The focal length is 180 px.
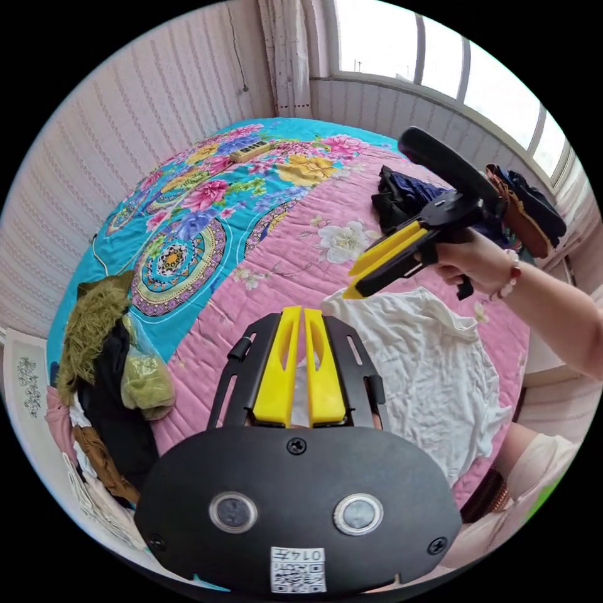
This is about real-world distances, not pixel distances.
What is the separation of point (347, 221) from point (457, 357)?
0.325 m

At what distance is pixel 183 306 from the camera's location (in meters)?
0.276

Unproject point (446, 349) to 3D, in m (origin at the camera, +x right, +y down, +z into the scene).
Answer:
(0.239, 0.070, 0.235)

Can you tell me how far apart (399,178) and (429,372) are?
1.341 ft

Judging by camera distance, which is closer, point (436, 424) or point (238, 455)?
point (238, 455)

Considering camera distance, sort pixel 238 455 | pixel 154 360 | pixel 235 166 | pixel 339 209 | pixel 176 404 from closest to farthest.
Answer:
pixel 238 455
pixel 154 360
pixel 176 404
pixel 339 209
pixel 235 166

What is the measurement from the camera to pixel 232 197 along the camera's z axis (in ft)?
1.232

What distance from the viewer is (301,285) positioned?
0.281 meters

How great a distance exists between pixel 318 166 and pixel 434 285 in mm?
440

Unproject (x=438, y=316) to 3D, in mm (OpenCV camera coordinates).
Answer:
(233, 14, 254)

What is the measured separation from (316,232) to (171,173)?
29.74 inches

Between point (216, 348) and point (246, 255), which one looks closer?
point (216, 348)

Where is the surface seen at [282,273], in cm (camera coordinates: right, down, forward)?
(-3.6, -5.7, 29.1)

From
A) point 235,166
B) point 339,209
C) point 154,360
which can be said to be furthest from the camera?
point 235,166

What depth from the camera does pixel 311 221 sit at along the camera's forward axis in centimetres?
32.7

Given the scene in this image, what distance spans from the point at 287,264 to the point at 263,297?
0.071m

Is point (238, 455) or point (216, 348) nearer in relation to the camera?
point (238, 455)

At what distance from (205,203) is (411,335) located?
550mm

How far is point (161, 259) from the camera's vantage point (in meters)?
0.317

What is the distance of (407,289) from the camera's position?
27.1 cm

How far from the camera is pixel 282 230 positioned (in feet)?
1.069

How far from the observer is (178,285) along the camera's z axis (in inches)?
11.55

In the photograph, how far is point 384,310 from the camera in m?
0.262
